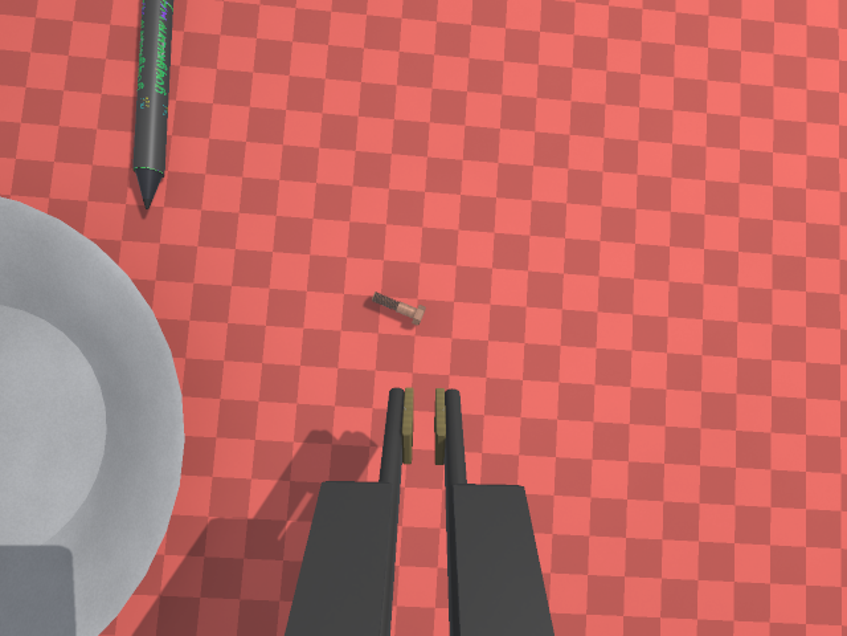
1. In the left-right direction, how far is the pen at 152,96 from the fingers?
Left 9.4 cm
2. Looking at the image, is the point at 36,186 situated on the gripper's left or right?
Left
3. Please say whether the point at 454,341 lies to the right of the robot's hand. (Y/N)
Y
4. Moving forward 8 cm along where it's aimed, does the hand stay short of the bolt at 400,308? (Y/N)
N
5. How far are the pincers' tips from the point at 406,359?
Approximately 3.5 cm
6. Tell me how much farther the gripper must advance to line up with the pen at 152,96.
Approximately 7.8 cm
